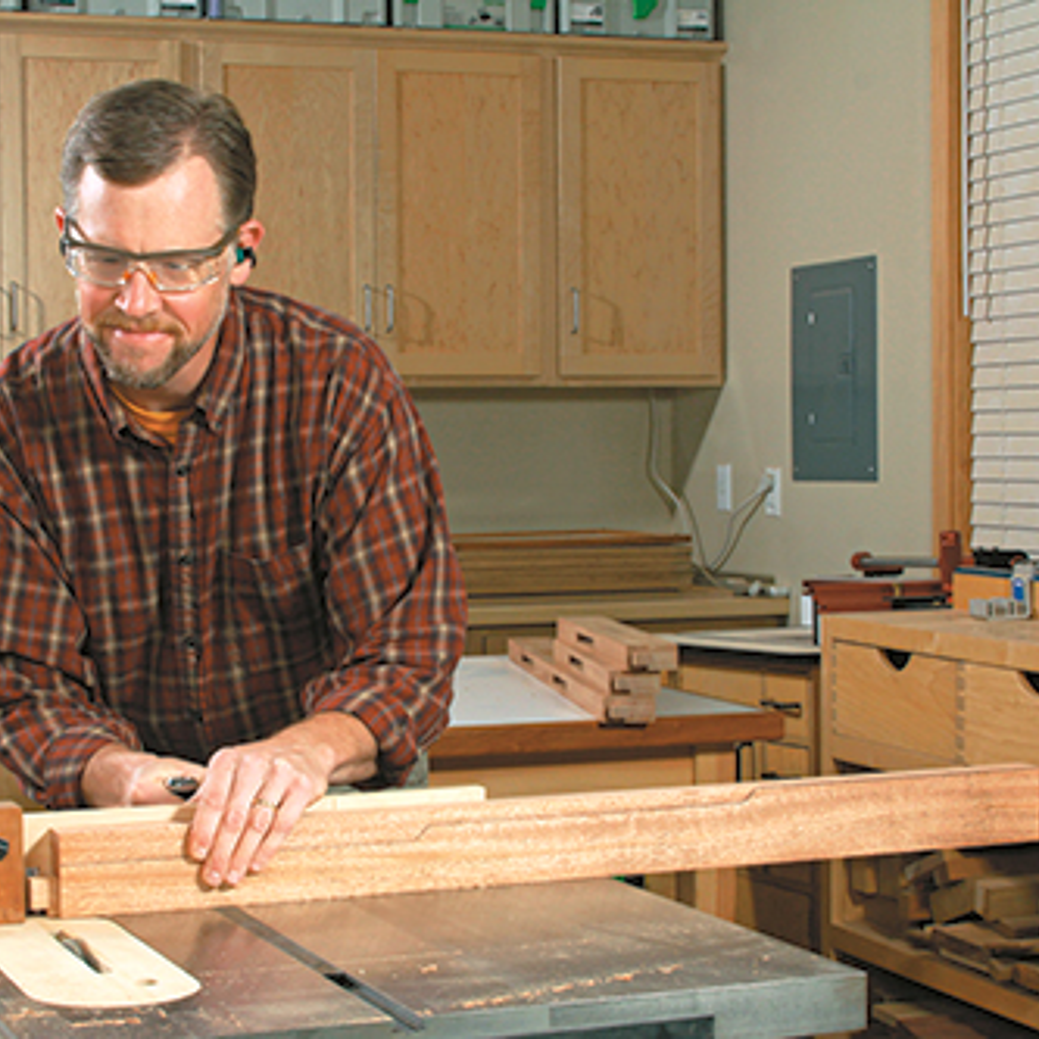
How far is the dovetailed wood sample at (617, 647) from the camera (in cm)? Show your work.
Endpoints: (556, 625), (677, 666)
Physical size ≈ 20.8 cm
Size in pixels = √((677 - 556)² + (666 - 625)²) = 128 px
Focal length ≈ 1520 px
Distance = focal length · physical size / size in pixels = 1520 · 20.8 / 128 = 247.0 cm
